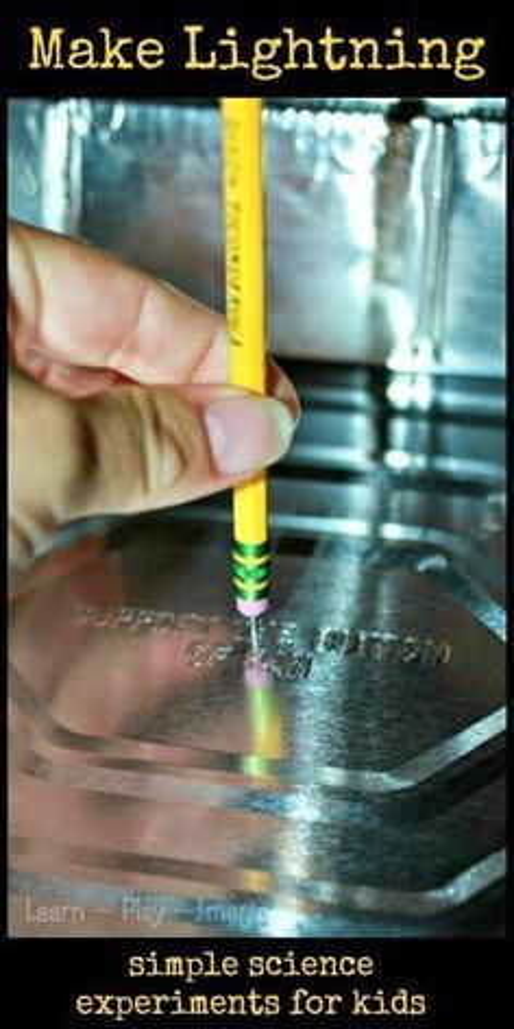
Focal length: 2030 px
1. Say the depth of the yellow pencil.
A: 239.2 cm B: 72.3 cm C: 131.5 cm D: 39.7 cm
D: 39.7 cm
